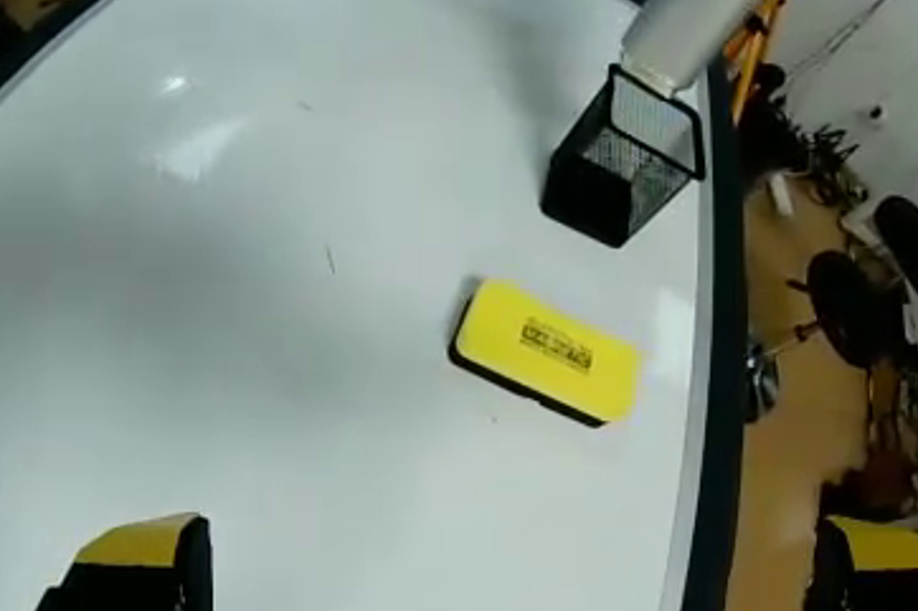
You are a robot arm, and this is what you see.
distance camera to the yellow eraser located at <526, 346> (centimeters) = 30.4
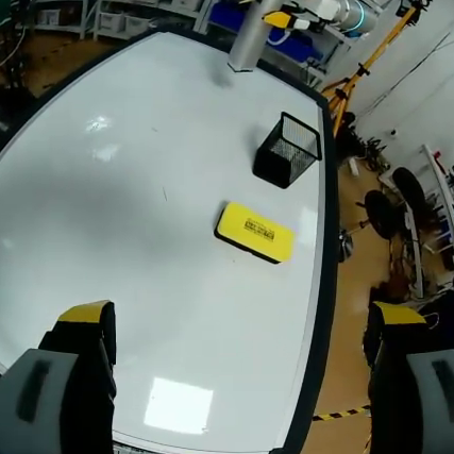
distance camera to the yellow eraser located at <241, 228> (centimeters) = 30.2
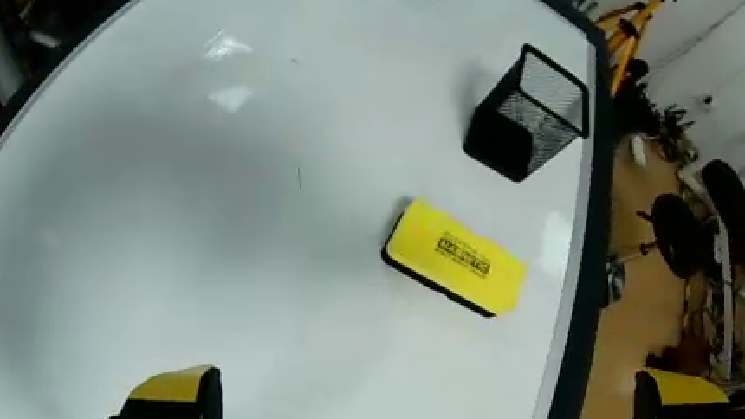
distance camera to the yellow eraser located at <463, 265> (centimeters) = 27.2
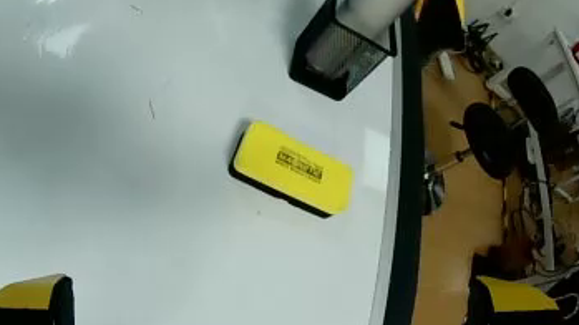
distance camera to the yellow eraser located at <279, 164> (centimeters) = 30.4
